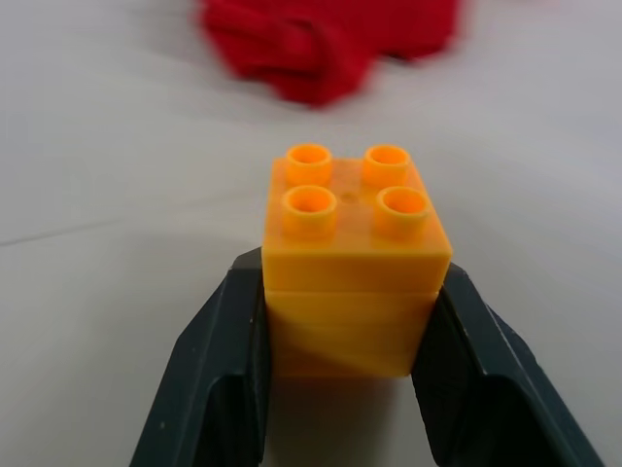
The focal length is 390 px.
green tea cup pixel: Not in this picture
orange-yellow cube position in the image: (350, 264)
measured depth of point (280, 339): 2.9 inches
